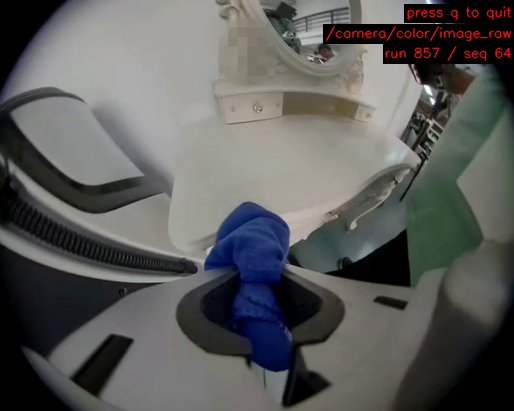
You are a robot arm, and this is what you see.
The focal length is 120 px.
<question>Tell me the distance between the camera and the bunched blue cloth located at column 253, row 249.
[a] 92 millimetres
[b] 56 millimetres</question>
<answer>a</answer>
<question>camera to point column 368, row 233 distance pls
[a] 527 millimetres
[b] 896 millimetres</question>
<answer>b</answer>
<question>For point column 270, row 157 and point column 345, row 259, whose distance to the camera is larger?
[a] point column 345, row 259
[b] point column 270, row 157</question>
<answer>a</answer>
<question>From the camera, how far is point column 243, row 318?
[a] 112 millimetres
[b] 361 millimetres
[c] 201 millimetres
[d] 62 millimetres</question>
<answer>d</answer>
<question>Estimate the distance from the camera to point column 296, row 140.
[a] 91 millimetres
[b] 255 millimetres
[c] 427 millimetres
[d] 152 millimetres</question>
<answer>b</answer>
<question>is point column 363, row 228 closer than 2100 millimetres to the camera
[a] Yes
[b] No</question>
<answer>a</answer>
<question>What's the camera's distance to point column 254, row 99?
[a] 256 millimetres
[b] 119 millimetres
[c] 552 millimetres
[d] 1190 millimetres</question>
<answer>a</answer>
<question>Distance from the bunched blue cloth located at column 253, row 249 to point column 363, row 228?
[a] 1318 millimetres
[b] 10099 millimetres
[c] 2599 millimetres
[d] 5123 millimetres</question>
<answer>a</answer>
